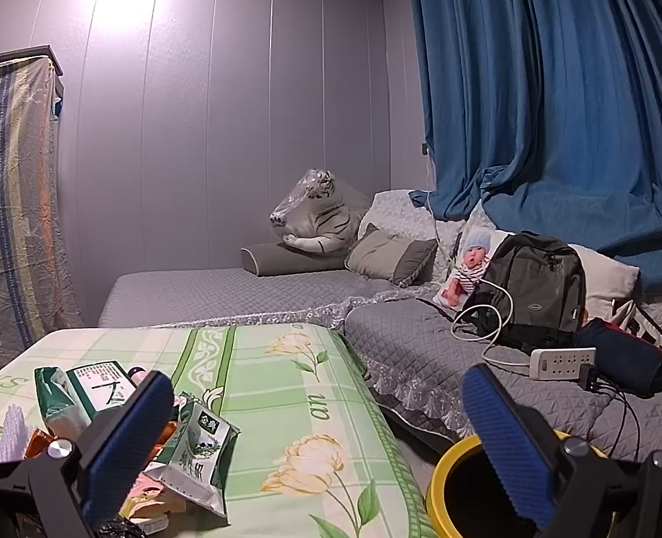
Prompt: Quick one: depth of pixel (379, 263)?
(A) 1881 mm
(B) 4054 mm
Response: A

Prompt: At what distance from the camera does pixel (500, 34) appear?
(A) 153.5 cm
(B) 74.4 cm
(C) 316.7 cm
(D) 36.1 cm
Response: A

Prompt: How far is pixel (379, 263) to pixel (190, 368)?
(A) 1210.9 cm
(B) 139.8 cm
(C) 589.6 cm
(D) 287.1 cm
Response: B

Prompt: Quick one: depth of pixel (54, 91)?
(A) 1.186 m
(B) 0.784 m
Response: A

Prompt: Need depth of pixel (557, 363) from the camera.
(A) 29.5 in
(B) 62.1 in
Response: A

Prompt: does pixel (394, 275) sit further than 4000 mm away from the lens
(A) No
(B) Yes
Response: A

